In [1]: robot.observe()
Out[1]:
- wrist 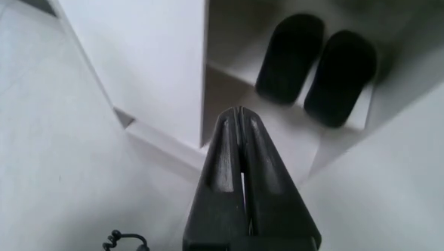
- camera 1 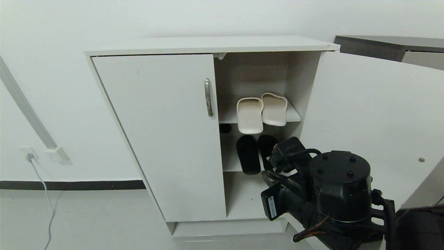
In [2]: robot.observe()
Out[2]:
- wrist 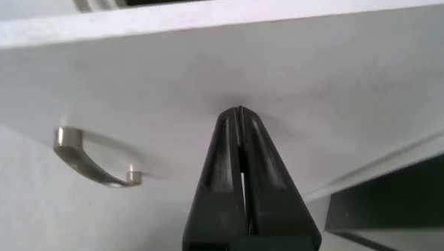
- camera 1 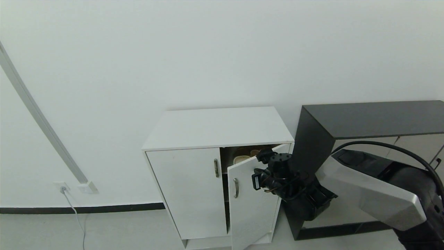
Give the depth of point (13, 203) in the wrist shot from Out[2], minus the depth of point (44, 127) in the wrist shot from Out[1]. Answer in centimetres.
19.5
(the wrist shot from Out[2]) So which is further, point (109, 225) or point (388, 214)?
point (109, 225)
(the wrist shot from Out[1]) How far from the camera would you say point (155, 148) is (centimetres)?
71.8
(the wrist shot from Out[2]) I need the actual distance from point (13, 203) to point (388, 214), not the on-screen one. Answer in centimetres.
126.8
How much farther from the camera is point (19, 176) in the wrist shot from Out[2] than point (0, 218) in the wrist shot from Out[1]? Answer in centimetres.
34.6
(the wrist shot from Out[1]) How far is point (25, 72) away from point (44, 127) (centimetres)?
27.0
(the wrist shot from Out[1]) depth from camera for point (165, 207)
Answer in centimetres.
65.4
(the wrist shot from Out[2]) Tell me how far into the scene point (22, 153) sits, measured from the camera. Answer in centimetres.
102.9
